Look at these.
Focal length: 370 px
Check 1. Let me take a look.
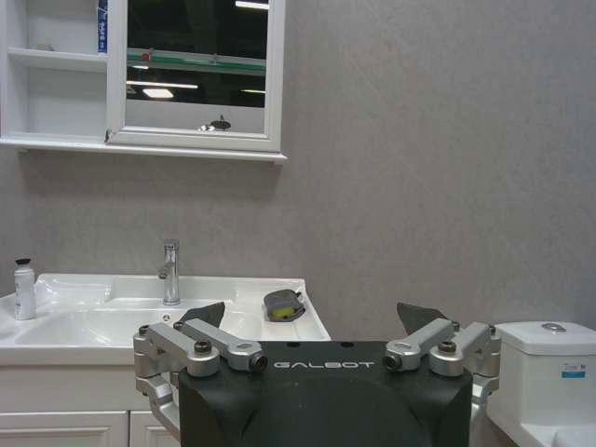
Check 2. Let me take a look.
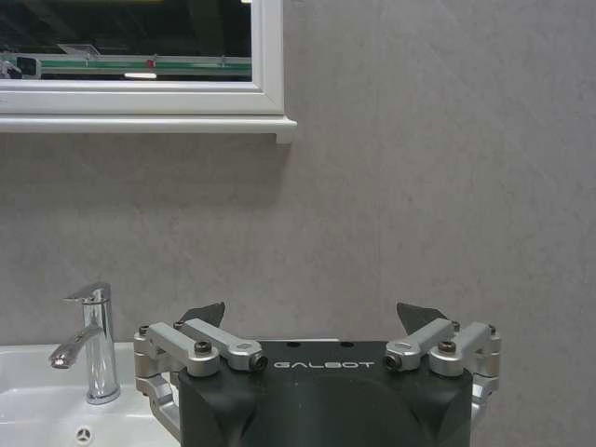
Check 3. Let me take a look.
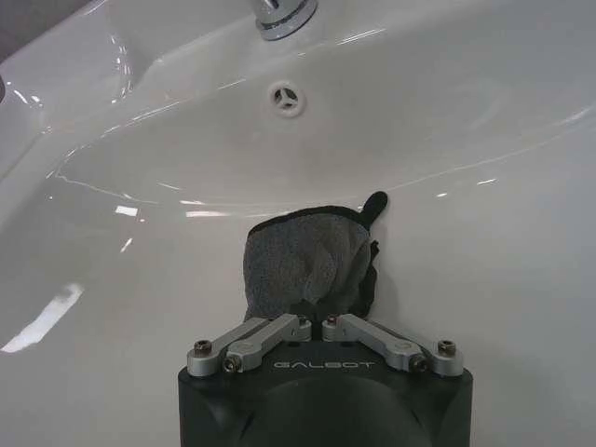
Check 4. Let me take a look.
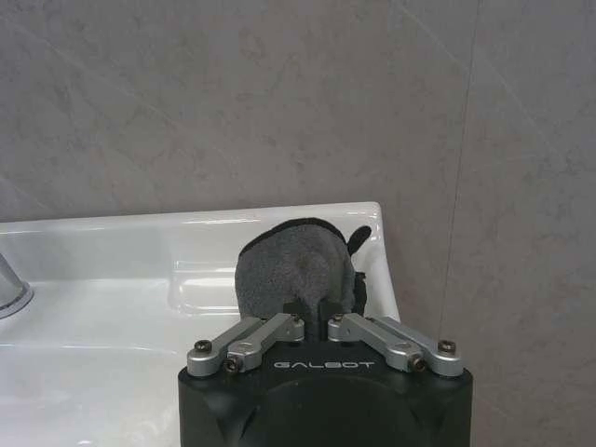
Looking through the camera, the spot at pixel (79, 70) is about 13.1 inches away.
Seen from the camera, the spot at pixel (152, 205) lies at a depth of 15.6 inches.
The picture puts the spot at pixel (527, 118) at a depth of 13.1 inches.
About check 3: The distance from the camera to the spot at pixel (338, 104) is 10.2 inches.
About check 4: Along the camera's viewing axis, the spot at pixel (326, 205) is 14.7 inches out.
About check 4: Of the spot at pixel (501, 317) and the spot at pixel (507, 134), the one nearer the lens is the spot at pixel (507, 134).
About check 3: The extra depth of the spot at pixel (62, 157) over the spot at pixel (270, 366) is 9.4 inches.
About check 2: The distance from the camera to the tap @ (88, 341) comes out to 22.4 inches.
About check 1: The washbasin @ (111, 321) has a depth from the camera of 39.1 inches.
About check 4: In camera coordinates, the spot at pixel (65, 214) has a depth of 16.1 inches.
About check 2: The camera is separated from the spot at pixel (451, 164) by 27.0 inches.
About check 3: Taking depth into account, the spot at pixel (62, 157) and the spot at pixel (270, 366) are 13.6 inches apart.
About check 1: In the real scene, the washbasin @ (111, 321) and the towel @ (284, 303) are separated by 18.8 inches, point to point.
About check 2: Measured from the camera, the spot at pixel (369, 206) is 26.7 inches away.
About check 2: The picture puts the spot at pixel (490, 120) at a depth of 27.0 inches.
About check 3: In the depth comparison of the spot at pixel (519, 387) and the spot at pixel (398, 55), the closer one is the spot at pixel (519, 387).
